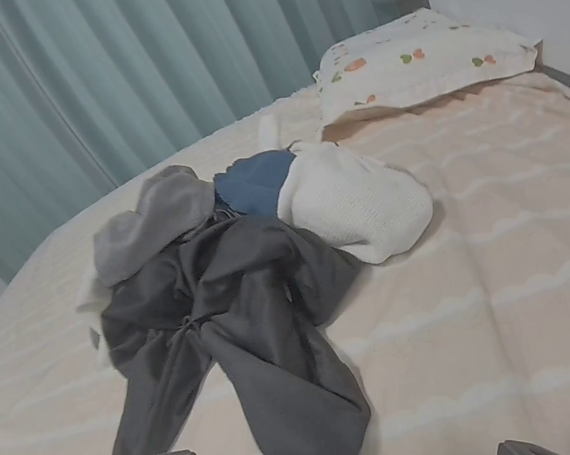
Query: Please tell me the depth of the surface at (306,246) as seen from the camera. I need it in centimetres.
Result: Roughly 27.4 centimetres.
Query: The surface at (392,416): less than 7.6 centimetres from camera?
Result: No.
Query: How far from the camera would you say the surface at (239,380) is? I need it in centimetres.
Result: Roughly 23.2 centimetres.
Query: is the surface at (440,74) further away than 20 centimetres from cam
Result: Yes.
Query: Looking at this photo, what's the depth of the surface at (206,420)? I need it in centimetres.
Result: Roughly 26.1 centimetres.
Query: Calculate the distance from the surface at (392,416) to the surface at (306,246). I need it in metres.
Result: Roughly 0.148 metres.
